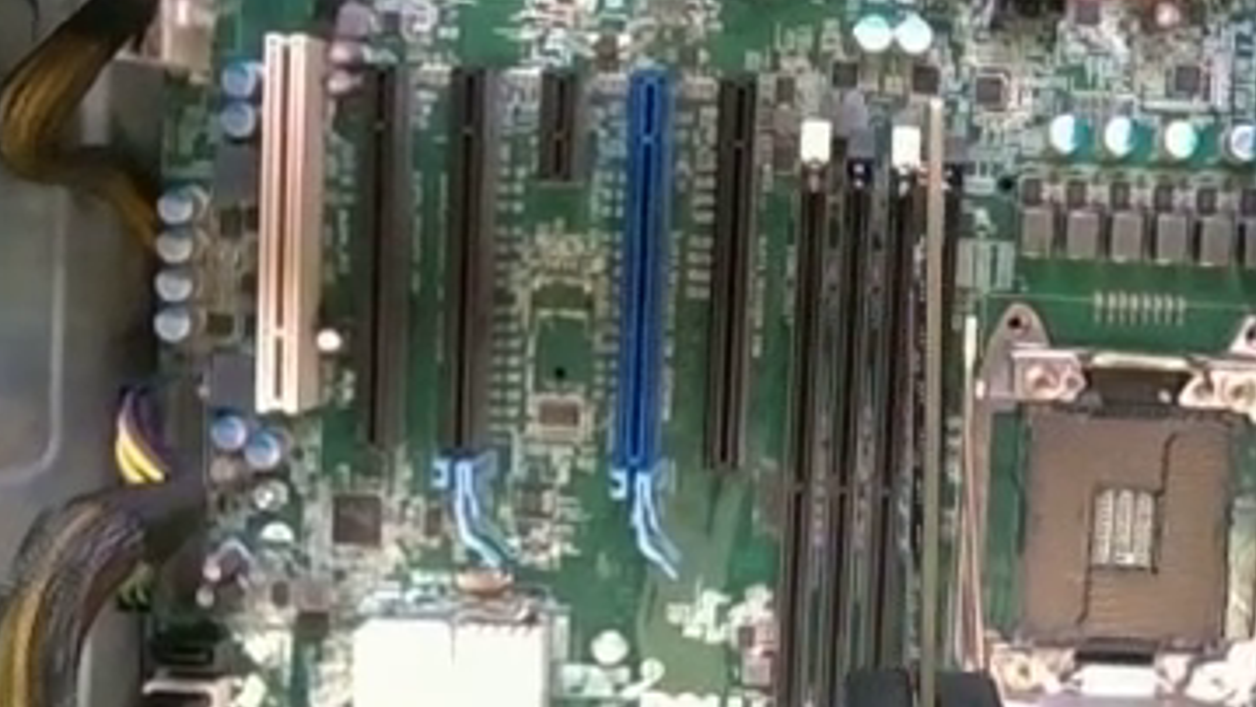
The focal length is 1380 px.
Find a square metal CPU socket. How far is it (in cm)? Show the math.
Position in the image: (1124, 561)
Edges: (1124, 638), (1132, 418)
Apparent size = sqrt((1132 - 1124)**2 + (638 - 418)**2) = 220 px
Physical size ~ 5.2 cm
Distance from the camera = focal length * physical size / apparent size = 1380 * 5.2 / 220 = 32.6 cm
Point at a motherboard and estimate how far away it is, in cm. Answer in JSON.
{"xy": [704, 309], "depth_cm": 32.1}
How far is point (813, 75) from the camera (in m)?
0.317
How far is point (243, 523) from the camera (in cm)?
32.6
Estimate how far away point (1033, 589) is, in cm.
32.5
